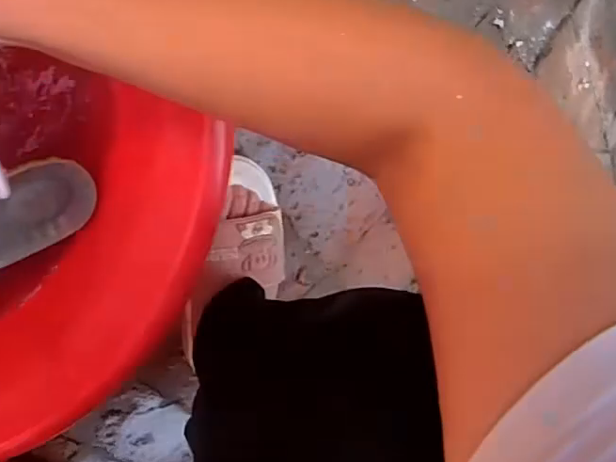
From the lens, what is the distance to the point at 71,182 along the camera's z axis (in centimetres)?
39.1

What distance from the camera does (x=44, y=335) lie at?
40.2 centimetres

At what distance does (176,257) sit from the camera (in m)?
0.341

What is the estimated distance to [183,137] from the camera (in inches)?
12.93

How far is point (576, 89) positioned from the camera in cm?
79.9

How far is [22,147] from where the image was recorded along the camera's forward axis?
356mm
